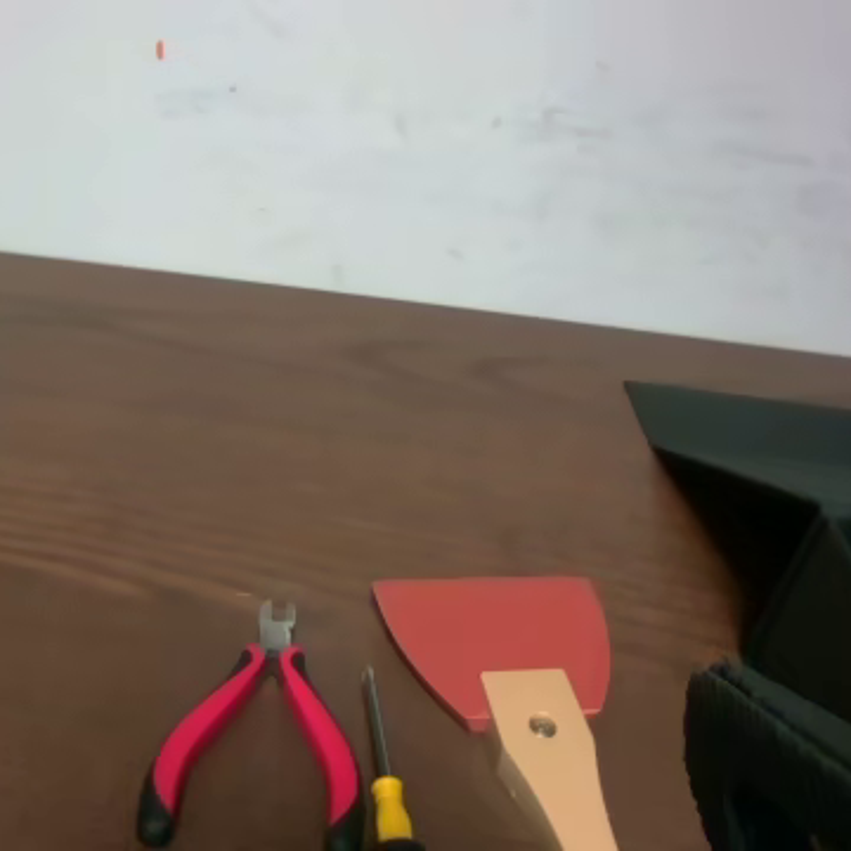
Prompt: The yellow-handled screwdriver: lateral and vertical shift needed to align the TCP in centimeters? Leave out the unit. Count right and up as positive.
Response: (2.2, -14.5)

Prompt: lateral delta fingertips to the orange scraper
(in centimeters) Leave out the unit. Count right as positive.
Response: 7.2

Prompt: Tell me the distance between the camera and the orange scraper. (in centimeters) Leave out the unit.
Response: 30.9

Prompt: Tell me how much farther the gripper must advance to line up with the yellow-handled screwdriver. (in centimeters) Leave out the unit.
Response: 10.2

